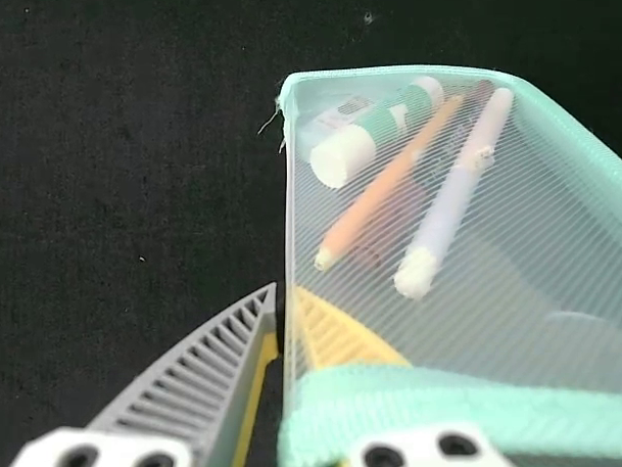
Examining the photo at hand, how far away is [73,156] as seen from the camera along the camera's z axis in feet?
0.785

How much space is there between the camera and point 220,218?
233mm

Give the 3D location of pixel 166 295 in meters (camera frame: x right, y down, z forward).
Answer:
(-0.072, 0.031, 0.232)

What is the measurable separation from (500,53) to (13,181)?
0.256m

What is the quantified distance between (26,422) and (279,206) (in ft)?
0.549

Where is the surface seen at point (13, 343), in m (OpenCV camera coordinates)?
(-0.151, 0.056, 0.236)

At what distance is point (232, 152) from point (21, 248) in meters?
0.119

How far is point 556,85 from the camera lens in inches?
8.90

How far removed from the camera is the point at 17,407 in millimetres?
234

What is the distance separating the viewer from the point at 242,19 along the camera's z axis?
23.8cm

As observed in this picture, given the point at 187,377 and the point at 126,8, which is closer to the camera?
the point at 187,377

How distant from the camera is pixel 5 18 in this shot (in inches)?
9.66

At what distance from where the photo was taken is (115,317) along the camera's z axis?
0.233 meters

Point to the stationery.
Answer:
[393,173]

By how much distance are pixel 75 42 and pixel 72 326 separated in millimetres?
148

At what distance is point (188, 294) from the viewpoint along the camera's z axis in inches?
9.12

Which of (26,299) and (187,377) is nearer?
(187,377)
